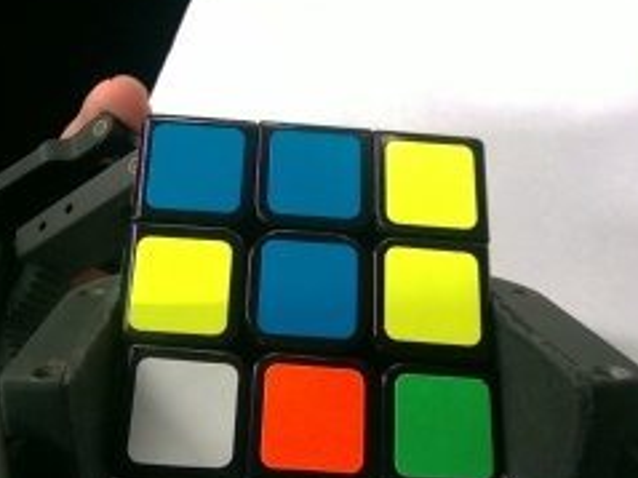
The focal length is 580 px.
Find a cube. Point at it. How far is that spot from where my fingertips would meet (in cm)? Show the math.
Where the fingertips would meet: pixel (295, 313), depth: about 11.2 cm
Cube: pixel (313, 303), depth: about 8.6 cm
Ahead = object depth - fingertip depth = 8.6 - 11.2 = -2.6 cm
Right of the fingertips: about 0.1 cm
Down from the fingertips: about -0.3 cm
Straight-line distance = sqrt(ahead^2 + right^2 + down^2) = sqrt((-2.6)^2 + 0.1^2 + (-0.3)^2) = 2.6 cm
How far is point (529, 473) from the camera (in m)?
0.076
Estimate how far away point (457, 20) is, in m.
0.194
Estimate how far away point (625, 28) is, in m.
0.141
